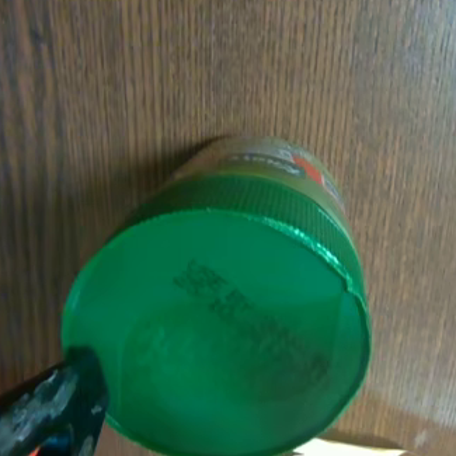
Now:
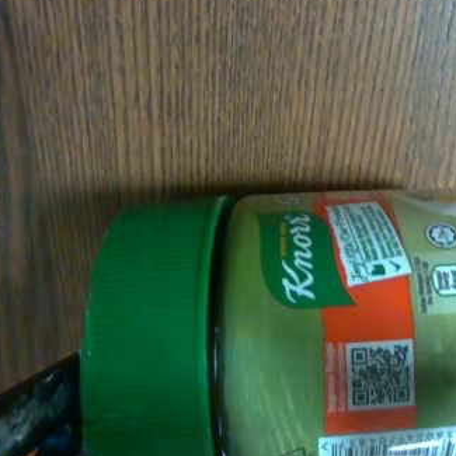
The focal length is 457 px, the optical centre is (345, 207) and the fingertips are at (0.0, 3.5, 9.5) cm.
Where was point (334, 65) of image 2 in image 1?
[291, 73]
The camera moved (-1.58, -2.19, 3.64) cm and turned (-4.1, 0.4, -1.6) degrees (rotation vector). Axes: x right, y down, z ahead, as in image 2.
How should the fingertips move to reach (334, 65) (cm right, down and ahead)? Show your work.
Same point in image 1: (291, 73)
Lens distortion: small
With the camera's turn undone = (291, 73) rotated by (4.1, -0.4, 1.6) degrees = (291, 35)
Disparity in x = 291 − 334 = -43 px
Pixels from centre = 291 − 345 = -54 px
Depth = (focal length × move right − pixels from centre × move ahead) / disparity = (457 × (-1.58) − (-54) × 3.64) / (-43) = (-722.06 − (-196.56)) / (-43) = -525.5 / (-43) = 12.2 cm
Right of the camera = (x − centre x) × depth / focal length = (334 − 345) × 12.2 / 457 = -0.3 cm
Down from the camera = (y − centre y) × depth / focal length = (65 − 207) × 12.2 / 457 = -3.8 cm
Offset = (right, down, depth) − fingertips = (-0.3, -3.8, 12.2) − (0.0, 3.5, 9.5) = (-0.3, -7.3, 2.7) cm
Between the fingers? no
